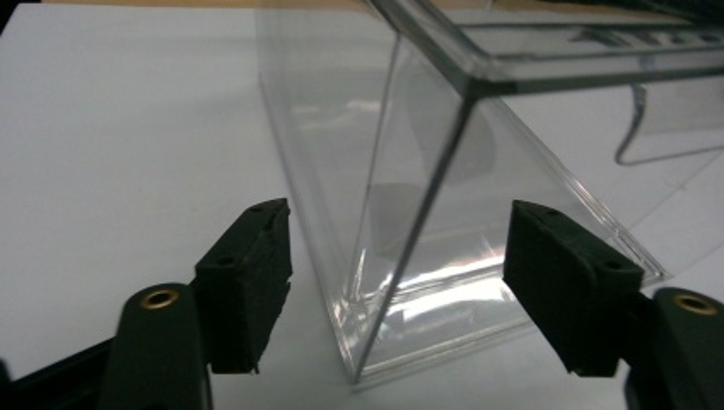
how much further back is the spot at pixel (183, 161) compared to the spot at pixel (75, 267)
Report lengths in cm. Just the number.
4.2
How far do you reckon the spot at pixel (74, 287) is from the spot at pixel (19, 209), in cm? Just the number.
5.0
Am I right that the spot at pixel (149, 251) is closer to the camera than the spot at pixel (185, 178), or not? Reply YES or NO.
YES
Report the depth value at the spot at pixel (74, 287). Report lengths in cm. Just the number.
13.4
From where this photo was taken, how far away is the spot at pixel (19, 209), in cm? Just the number.
15.2
How far away from the viewer does the spot at pixel (330, 260) sit, in cm? Just the number.
15.5
